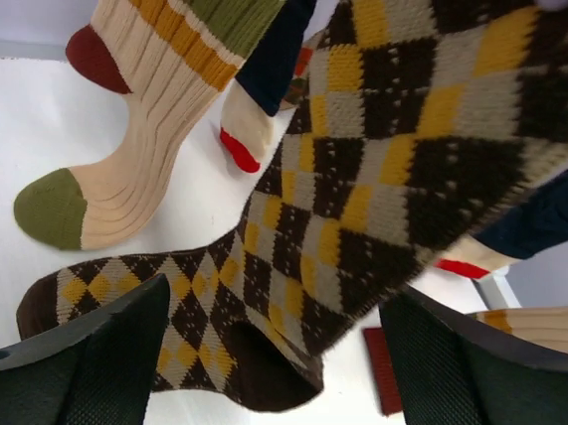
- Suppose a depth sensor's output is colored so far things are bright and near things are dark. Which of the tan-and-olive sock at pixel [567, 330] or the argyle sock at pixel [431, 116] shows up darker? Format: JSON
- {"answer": "the argyle sock"}
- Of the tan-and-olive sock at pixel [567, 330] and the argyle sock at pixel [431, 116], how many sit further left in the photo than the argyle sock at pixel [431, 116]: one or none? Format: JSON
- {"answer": "none"}
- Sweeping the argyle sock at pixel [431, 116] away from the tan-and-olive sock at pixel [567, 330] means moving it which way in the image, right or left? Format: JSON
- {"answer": "left"}
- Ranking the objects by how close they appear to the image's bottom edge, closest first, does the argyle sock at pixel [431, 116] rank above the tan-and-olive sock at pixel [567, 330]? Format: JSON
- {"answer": "no"}
